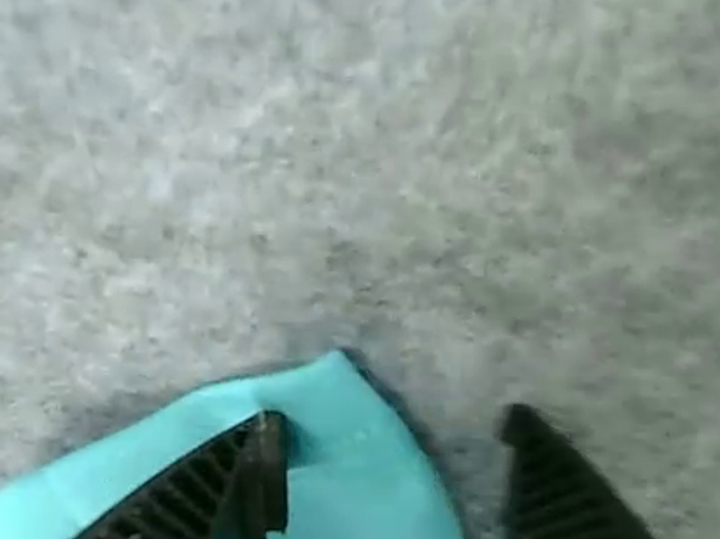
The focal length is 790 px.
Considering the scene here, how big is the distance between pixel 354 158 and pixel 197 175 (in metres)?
0.02

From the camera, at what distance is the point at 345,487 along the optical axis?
0.396 ft

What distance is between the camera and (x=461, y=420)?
117mm

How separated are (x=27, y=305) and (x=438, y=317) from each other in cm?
5.9

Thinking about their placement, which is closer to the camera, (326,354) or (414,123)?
(414,123)

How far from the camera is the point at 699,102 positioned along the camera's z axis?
0.09 meters

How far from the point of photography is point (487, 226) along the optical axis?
0.327 feet

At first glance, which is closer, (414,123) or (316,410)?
(414,123)

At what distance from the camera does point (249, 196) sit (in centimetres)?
10.1

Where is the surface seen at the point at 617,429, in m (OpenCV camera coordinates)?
(0.037, 0.023, 0.116)

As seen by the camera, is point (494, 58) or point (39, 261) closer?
point (494, 58)

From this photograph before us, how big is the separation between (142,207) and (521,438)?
0.06 m

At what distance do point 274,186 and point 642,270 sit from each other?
1.84 inches

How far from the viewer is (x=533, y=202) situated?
0.319 feet

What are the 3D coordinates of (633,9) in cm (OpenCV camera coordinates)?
(2.8, -2.6, 8.5)

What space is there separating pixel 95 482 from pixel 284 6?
0.08 m

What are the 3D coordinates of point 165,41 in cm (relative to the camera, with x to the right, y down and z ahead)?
(-2.2, -2.6, 9.1)

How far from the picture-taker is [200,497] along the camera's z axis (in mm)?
105

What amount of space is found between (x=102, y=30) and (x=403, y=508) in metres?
0.08

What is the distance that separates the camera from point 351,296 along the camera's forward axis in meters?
0.11

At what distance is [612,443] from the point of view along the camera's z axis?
0.12m
